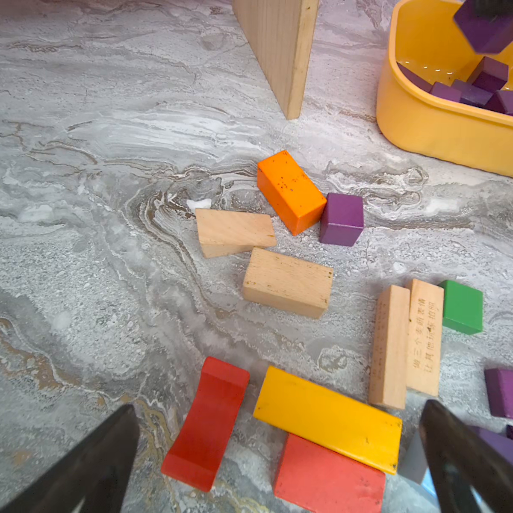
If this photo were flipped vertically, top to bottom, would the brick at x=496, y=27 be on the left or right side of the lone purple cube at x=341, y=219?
right

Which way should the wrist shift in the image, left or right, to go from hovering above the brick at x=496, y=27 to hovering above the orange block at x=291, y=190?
left

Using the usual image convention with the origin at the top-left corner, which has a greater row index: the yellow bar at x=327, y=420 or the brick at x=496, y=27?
the yellow bar

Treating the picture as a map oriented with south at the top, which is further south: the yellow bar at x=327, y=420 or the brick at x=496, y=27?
the brick

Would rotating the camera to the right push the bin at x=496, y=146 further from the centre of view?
no

